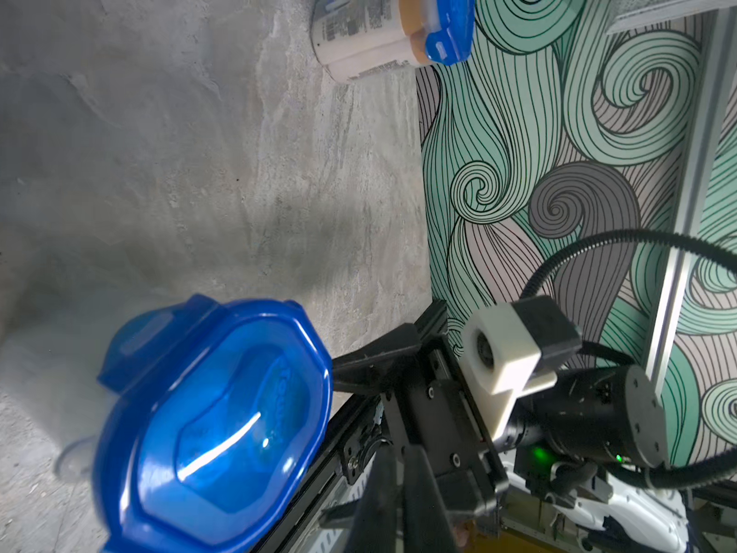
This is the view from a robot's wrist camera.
(1) gripper pushed 100 mm where it points... still short of the blue lid at 449,43? Answer yes or no.
Solution: yes
(2) Determine, in the wrist camera frame, whether the TCP must shift up or down to point straight at the blue lid at 449,43. Reply in plain English.
Solution: That's a move up.
(3) how far left or right do the fingers have to go to be in line with the blue lid at 449,43
Reply in plain English.
Solution: For the blue lid at 449,43: 42 mm right.
